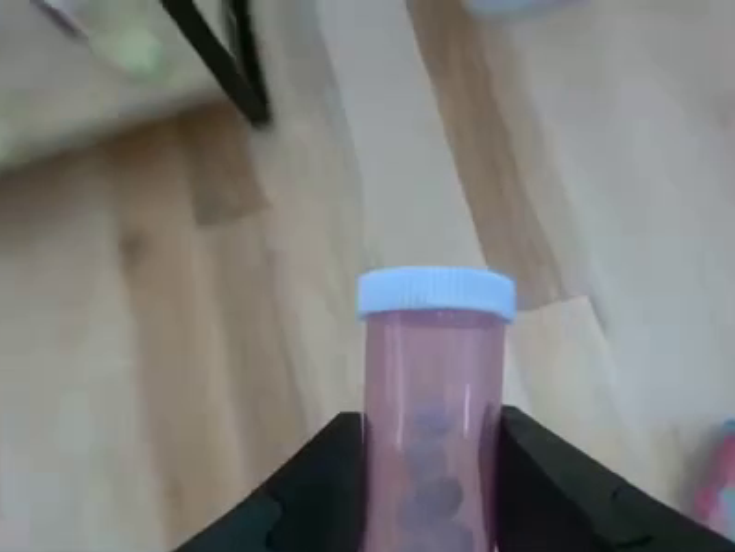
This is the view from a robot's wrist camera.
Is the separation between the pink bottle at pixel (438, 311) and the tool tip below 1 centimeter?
no
